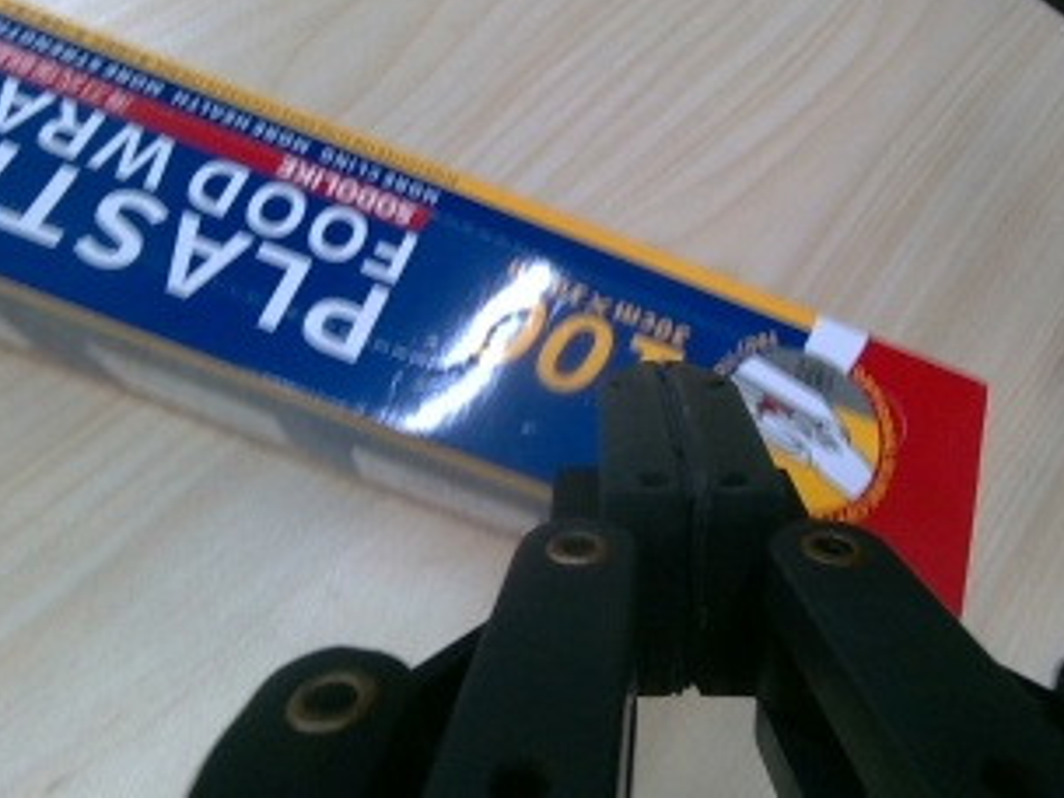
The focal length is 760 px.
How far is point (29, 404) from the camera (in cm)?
16.2
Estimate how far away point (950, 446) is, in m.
0.144
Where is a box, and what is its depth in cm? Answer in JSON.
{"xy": [183, 239], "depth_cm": 13.3}
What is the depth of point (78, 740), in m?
0.143
